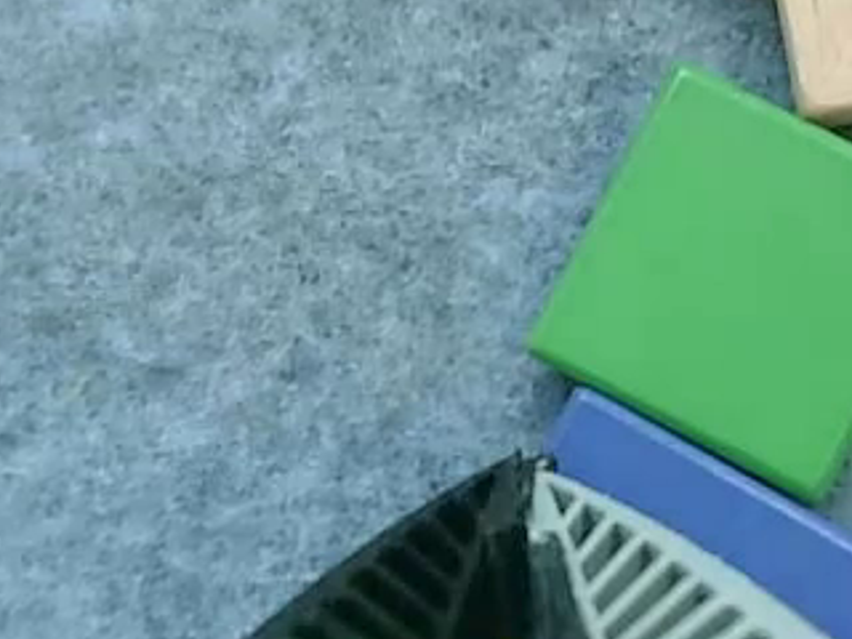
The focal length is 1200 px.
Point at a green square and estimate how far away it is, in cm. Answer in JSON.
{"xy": [760, 262], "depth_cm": 12.5}
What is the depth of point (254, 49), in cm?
14.4
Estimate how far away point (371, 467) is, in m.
0.139
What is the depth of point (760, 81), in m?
0.136
